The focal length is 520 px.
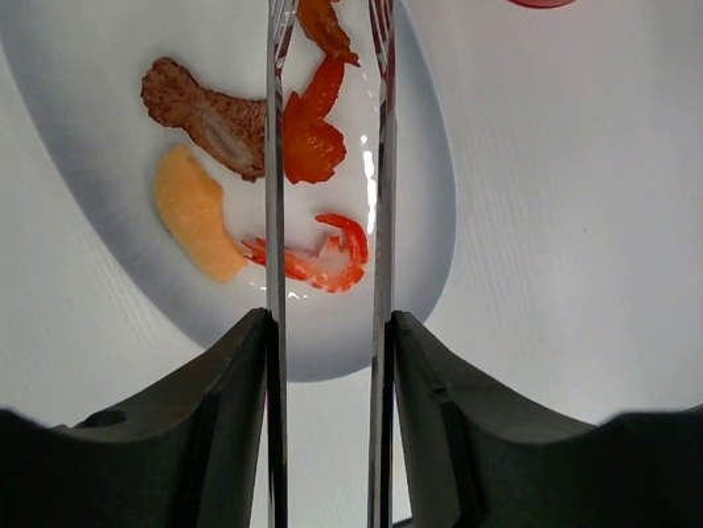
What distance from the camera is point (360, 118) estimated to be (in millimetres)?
295

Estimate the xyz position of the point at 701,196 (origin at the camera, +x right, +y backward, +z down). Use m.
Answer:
(0.243, -0.360, -0.047)

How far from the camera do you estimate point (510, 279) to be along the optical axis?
348mm

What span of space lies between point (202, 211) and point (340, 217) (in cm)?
7.8

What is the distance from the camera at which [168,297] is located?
281 mm

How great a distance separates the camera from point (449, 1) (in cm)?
29.7

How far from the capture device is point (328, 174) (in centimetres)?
29.0

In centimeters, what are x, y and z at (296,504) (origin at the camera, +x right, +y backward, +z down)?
(-3.9, -36.0, 16.8)

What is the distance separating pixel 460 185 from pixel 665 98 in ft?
0.49

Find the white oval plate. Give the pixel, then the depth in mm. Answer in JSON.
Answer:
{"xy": [87, 69], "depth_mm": 260}

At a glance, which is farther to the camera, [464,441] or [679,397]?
[679,397]

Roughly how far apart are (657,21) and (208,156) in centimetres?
29.0

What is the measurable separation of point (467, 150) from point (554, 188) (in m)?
0.07

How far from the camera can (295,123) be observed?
0.28 meters

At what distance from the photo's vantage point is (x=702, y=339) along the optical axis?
0.39 m

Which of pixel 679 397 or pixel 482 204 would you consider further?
pixel 679 397

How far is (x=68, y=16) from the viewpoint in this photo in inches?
9.88

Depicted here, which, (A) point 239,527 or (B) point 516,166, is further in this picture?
(B) point 516,166
